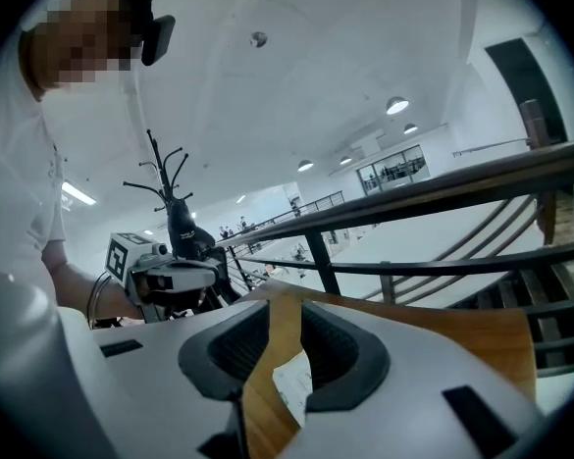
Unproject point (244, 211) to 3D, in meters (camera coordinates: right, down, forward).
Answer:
(-1.583, -0.684, 5.418)

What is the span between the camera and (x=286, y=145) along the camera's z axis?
4662 mm

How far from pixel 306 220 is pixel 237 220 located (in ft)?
16.776

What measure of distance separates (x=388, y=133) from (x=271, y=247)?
20.415 feet

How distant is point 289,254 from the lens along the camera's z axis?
16.876 ft

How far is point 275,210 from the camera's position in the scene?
575.3 centimetres

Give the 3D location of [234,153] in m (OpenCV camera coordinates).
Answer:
(-1.525, -2.258, 3.965)

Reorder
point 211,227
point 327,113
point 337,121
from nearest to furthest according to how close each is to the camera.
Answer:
point 327,113 < point 337,121 < point 211,227

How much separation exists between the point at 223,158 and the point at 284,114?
2092mm

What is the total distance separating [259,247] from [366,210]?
4.883 meters

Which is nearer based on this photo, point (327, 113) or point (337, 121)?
point (327, 113)

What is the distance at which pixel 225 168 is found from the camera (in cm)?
411.5

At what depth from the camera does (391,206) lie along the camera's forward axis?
319 mm

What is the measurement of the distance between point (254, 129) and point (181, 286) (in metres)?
4.264

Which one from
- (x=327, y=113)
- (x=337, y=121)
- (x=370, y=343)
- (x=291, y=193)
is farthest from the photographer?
(x=291, y=193)

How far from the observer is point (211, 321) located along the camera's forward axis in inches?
2.53

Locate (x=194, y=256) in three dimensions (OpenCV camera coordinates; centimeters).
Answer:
(-46.5, 13.7, 66.9)

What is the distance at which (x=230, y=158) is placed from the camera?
4.005 m

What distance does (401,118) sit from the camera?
3.790 m

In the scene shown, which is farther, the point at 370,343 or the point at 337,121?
the point at 337,121

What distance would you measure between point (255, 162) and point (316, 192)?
9.785 feet

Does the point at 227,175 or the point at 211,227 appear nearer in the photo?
the point at 227,175

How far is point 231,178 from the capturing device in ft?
14.611
